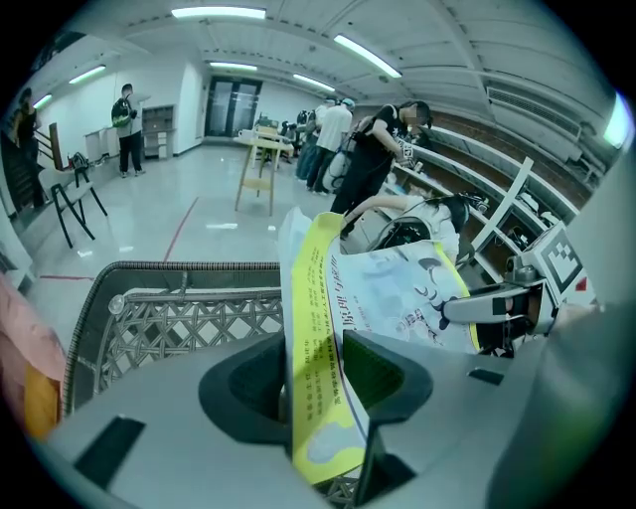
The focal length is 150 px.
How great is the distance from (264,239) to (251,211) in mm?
520

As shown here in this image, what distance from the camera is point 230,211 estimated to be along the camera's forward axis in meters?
1.464

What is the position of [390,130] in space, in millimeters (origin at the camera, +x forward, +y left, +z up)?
(923, -575, 1008)

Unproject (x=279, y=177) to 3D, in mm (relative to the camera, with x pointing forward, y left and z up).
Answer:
(2739, 760, 1579)

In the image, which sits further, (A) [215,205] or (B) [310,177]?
(B) [310,177]

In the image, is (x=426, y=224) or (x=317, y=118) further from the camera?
(x=317, y=118)

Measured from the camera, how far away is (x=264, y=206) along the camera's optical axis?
1.739 metres

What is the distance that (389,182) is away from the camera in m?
2.604

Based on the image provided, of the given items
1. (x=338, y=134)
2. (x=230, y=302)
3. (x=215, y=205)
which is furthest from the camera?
(x=338, y=134)

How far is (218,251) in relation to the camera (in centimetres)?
104.4

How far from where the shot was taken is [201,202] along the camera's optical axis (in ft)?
4.686

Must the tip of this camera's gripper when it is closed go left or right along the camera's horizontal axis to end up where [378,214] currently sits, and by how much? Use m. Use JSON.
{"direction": "right", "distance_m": 1.220}

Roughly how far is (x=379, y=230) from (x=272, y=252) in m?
1.816

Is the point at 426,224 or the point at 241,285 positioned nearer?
the point at 241,285

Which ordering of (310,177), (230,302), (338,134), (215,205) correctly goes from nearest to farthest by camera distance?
(230,302)
(215,205)
(338,134)
(310,177)

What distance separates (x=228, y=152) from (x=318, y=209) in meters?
3.830

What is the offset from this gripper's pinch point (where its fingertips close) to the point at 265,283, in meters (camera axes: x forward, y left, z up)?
(0.142, 0.099, 0.006)

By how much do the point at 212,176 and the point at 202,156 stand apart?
5.855 ft

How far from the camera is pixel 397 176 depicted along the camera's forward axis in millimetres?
2600

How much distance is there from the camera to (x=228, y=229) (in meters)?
1.255

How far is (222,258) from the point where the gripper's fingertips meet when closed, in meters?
1.149

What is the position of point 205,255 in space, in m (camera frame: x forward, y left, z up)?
(0.971, 0.843, 0.005)

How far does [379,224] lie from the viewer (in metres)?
2.522

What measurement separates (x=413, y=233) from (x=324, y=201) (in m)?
1.958

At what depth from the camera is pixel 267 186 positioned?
1532 mm

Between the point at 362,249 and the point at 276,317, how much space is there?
1.692m
